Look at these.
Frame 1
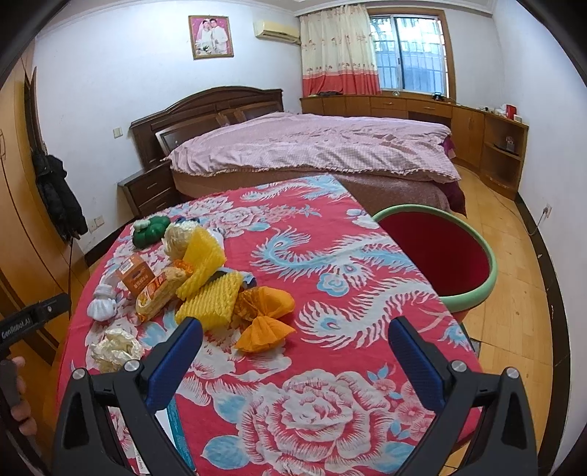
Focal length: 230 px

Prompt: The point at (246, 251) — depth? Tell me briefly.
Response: The depth of the point at (246, 251) is 319 mm.

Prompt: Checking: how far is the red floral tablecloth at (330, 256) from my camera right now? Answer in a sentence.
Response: The image puts the red floral tablecloth at (330, 256) at a depth of 282 mm.

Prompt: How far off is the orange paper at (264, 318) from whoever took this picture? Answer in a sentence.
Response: In camera coordinates, the orange paper at (264, 318) has a depth of 200 mm.

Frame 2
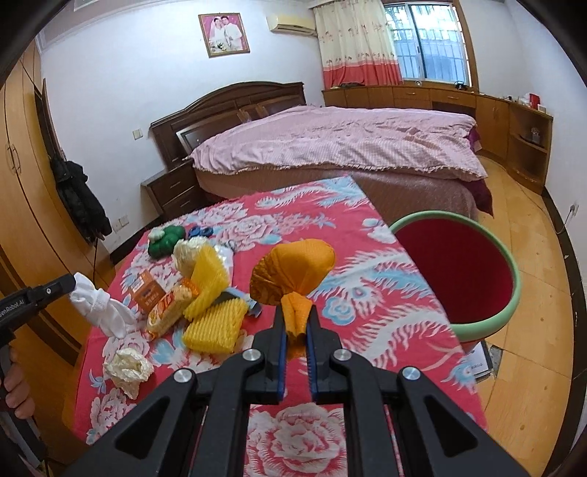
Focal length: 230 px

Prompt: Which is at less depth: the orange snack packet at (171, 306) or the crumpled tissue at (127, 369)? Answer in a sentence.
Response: Between the orange snack packet at (171, 306) and the crumpled tissue at (127, 369), the lens is nearest to the crumpled tissue.

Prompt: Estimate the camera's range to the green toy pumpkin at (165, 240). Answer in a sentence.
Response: From the lens, the green toy pumpkin at (165, 240) is about 400 mm away.

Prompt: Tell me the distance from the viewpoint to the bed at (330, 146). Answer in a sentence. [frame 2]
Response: The bed at (330, 146) lies at roughly 902 mm from the camera.

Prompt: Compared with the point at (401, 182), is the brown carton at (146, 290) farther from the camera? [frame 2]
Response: No.

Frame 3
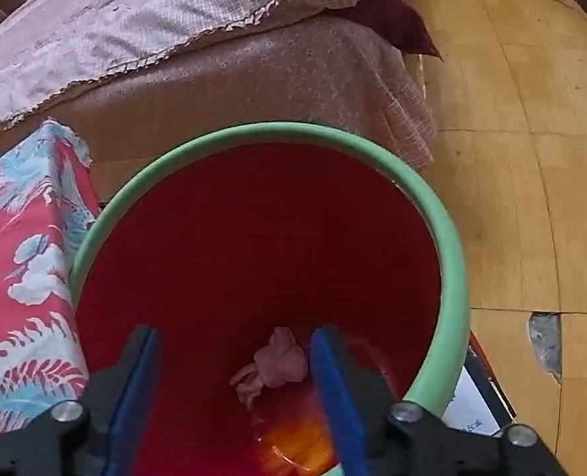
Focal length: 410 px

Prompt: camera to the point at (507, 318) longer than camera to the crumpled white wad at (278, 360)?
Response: Yes.

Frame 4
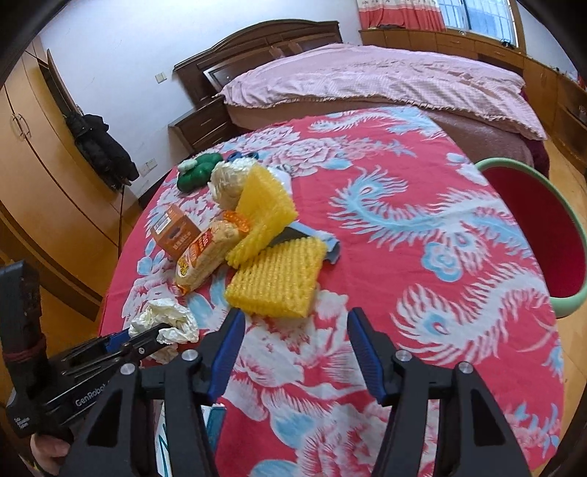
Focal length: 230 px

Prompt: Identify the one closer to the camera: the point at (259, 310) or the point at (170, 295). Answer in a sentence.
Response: Of the two, the point at (259, 310) and the point at (170, 295), the one nearest the camera is the point at (259, 310).

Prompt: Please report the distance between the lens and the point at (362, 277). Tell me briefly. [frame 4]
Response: The point at (362, 277) is at a depth of 167 mm.

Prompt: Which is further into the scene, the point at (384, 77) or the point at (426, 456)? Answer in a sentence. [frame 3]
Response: From the camera's viewpoint, the farther of the point at (384, 77) and the point at (426, 456) is the point at (384, 77).

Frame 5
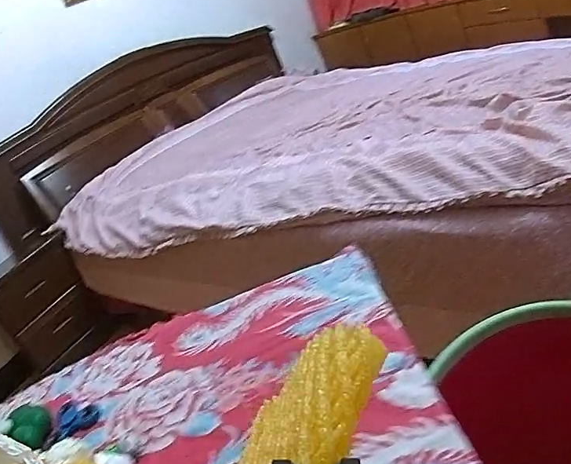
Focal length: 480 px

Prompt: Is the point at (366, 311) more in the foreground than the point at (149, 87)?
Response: Yes.

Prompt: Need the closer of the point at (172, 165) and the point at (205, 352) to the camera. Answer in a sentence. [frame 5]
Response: Between the point at (172, 165) and the point at (205, 352), the one more in the foreground is the point at (205, 352).

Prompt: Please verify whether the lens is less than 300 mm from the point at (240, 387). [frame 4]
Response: Yes.

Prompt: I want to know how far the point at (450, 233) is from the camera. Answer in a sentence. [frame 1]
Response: Judging by eye, the point at (450, 233) is 364 mm from the camera.

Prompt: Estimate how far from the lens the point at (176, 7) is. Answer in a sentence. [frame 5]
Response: Looking through the camera, the point at (176, 7) is about 2669 mm away.

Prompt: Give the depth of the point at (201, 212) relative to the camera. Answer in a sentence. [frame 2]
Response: Looking through the camera, the point at (201, 212) is about 525 mm away.

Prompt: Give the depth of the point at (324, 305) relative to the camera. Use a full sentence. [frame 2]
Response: The camera's distance to the point at (324, 305) comes out to 238 mm.

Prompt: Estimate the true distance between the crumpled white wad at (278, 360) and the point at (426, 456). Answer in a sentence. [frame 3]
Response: The vector from the crumpled white wad at (278, 360) to the point at (426, 456) has a length of 346 mm.

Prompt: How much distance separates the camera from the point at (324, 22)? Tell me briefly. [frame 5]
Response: The point at (324, 22) is at a depth of 3482 mm.

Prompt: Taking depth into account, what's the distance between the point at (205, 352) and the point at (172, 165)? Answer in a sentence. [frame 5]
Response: Measured point to point, the point at (205, 352) and the point at (172, 165) are 1488 mm apart.

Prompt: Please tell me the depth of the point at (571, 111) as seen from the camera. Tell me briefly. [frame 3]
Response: The camera depth at the point at (571, 111) is 909 mm.

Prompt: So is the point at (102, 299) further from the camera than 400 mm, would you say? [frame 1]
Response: No.

